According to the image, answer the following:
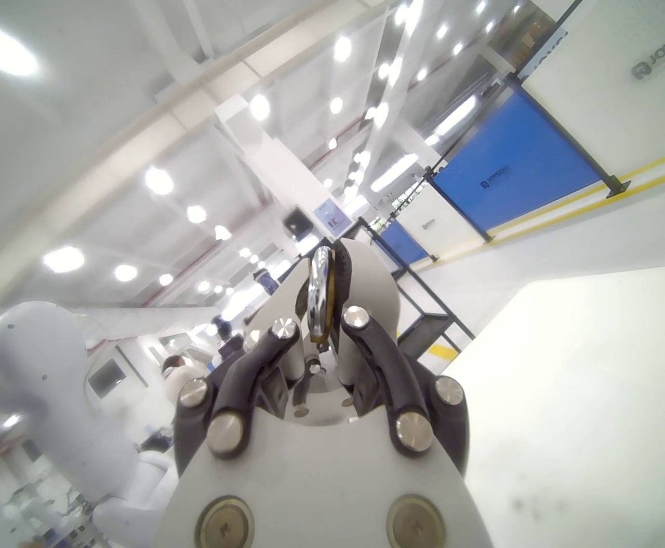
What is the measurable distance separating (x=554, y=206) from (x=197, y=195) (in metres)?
4.51

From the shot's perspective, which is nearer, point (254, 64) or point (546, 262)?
point (546, 262)

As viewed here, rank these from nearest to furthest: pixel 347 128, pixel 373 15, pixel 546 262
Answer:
pixel 546 262 → pixel 373 15 → pixel 347 128

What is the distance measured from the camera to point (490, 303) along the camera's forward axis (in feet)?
6.39

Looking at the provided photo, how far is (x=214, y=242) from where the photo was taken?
5.33 m

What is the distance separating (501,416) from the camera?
0.36 meters

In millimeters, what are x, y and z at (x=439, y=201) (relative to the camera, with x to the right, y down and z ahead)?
(1301, -721, 2955)

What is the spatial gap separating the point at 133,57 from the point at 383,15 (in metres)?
3.35

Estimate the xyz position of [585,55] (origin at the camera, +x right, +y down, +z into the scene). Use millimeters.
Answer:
(1465, -1183, 1256)

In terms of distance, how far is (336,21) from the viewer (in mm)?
2829

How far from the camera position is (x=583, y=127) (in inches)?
60.29

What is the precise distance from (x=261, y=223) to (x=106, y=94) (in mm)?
3685

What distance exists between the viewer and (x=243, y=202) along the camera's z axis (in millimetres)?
4937

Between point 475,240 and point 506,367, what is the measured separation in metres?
2.97

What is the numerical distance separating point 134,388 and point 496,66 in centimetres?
967.6

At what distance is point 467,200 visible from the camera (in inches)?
105.06

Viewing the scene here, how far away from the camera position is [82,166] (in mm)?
2451

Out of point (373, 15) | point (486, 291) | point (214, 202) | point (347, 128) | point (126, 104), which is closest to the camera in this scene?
point (486, 291)

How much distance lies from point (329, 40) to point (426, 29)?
6.195 feet

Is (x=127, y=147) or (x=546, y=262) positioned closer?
(x=546, y=262)

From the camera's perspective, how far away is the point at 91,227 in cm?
299.8

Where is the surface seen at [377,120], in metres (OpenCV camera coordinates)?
(0.953, -2.848, 4.969)

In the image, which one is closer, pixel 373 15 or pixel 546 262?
pixel 546 262
